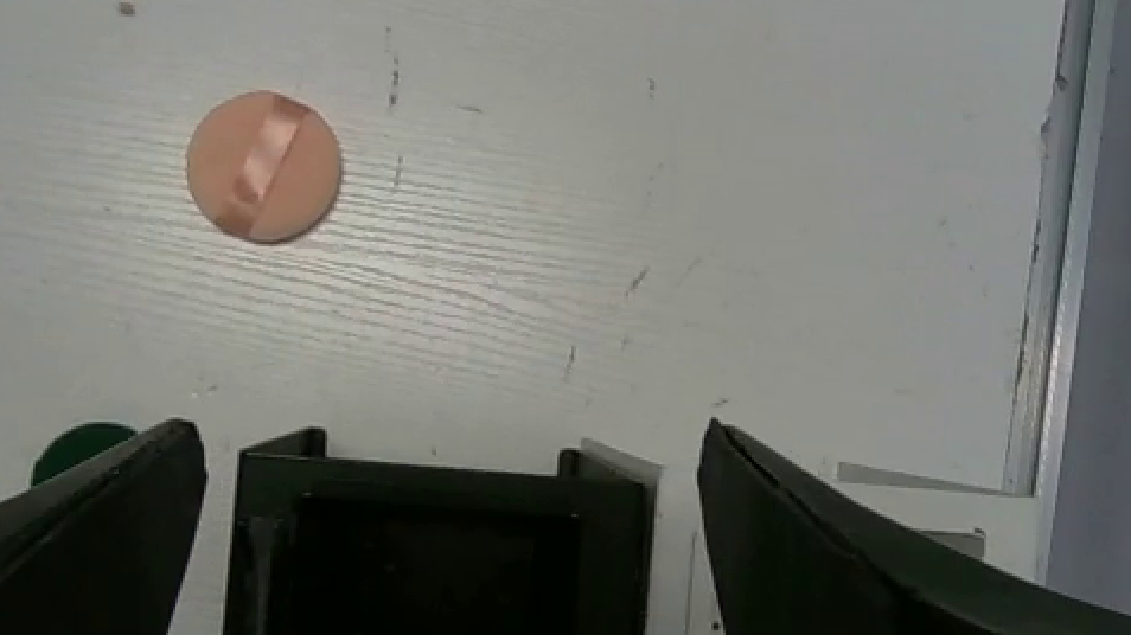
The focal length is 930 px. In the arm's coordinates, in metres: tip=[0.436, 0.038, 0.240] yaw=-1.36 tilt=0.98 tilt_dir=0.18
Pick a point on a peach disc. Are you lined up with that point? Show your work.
Peach disc: at (264, 167)
Going straight down, the gripper lands at: (445, 431)
Offset right in the image: about -0.072 m
Offset up in the image: about 0.102 m
Image right, in the arm's axes = (cos(yaw), sin(yaw)) = (cos(-1.36), sin(-1.36)) = (0.209, -0.978)
Image up, in the arm's axes = (-sin(yaw), cos(yaw)) = (0.978, 0.209)
Move = offset right * image right + offset up * image up = -0.072 * (0.209, -0.978) + 0.102 * (0.978, 0.209) = (0.085, 0.092) m
Target = tip + move = (0.436, 0.038) + (0.085, 0.092) = (0.521, 0.130) m
Distance to move = sqrt(0.085^2 + 0.092^2) = 0.125 m
Lined up (within 0.02 m)? 0.125 >= 0.02, so no
